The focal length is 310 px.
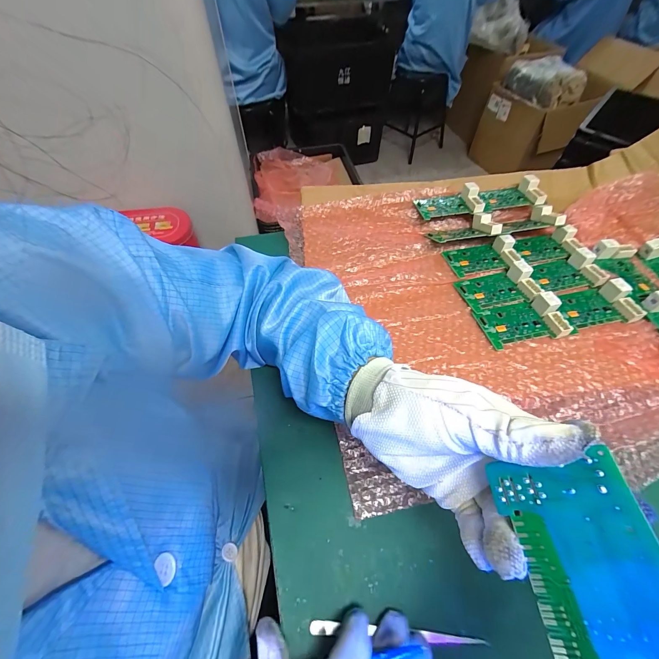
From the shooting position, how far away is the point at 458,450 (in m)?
0.185

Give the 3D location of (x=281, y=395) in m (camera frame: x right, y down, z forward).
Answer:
(-0.055, 0.076, 0.358)

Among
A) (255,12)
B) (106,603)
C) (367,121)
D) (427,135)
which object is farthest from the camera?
(427,135)

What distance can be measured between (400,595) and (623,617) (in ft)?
0.577

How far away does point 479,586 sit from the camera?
265 mm

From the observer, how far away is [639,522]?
138 millimetres

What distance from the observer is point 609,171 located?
535mm

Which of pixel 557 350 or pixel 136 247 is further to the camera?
pixel 557 350

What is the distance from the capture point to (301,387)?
0.269 m

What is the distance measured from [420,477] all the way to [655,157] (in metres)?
0.669

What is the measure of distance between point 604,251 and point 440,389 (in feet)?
1.389

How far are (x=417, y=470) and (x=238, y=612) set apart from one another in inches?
11.92

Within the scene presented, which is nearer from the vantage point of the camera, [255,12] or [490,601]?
[490,601]

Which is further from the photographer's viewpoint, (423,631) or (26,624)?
(423,631)

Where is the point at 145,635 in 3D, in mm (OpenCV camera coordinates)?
(-120, 198, 202)

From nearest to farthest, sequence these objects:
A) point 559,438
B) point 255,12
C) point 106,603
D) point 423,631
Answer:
point 559,438, point 106,603, point 423,631, point 255,12

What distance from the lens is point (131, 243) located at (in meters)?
0.235

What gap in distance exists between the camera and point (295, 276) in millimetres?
312

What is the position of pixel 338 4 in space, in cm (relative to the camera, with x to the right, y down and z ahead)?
(5.4, -209.9, 197.4)

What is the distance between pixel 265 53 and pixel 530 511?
208.0 cm

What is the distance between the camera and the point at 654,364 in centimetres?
35.5

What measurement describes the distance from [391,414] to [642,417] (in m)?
0.310

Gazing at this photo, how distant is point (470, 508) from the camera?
20.6 cm
